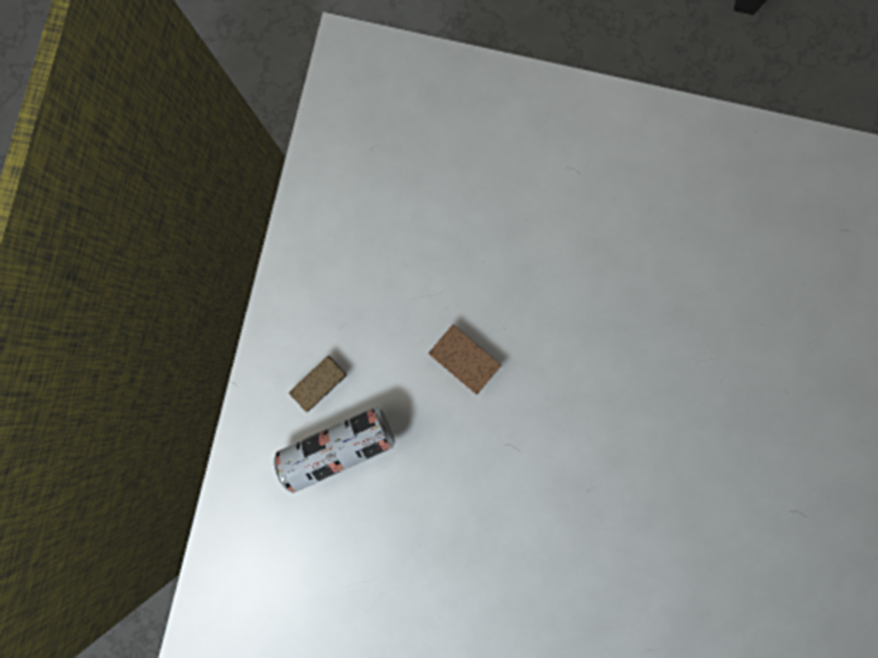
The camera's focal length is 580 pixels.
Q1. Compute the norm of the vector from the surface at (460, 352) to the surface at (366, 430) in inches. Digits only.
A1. 5.7

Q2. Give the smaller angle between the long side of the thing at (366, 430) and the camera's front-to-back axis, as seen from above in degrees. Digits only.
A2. 63

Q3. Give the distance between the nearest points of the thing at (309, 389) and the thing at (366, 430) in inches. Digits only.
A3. 1.1

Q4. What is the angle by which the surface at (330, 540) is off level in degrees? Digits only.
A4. 0

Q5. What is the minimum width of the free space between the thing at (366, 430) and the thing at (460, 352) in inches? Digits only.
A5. 3.4

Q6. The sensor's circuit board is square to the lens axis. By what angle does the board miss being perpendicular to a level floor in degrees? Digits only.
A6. 86

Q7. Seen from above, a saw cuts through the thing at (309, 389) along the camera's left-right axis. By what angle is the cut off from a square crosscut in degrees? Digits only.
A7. 44

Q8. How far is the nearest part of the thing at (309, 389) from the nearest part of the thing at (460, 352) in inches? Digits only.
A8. 4.0

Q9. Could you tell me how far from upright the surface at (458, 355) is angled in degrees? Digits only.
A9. 90

